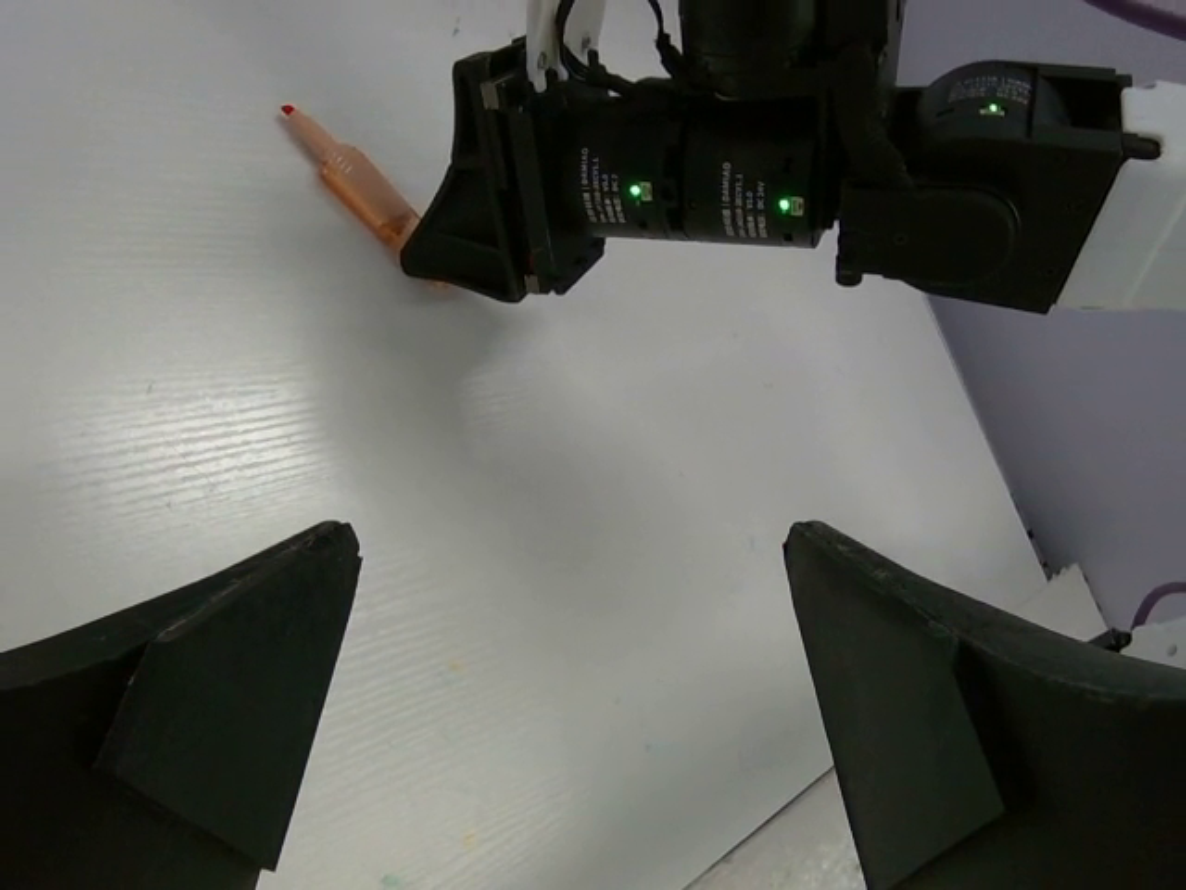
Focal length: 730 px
> How long is the marker @ column 347, row 171? (in cm) Reply in plain English.
The maximum extent of the marker @ column 347, row 171 is roughly 8.5 centimetres.
> What's the z-distance of the marker @ column 347, row 171 from the camera? (in cm) Reply in plain English.
By my estimate, the marker @ column 347, row 171 is 35.5 centimetres from the camera.
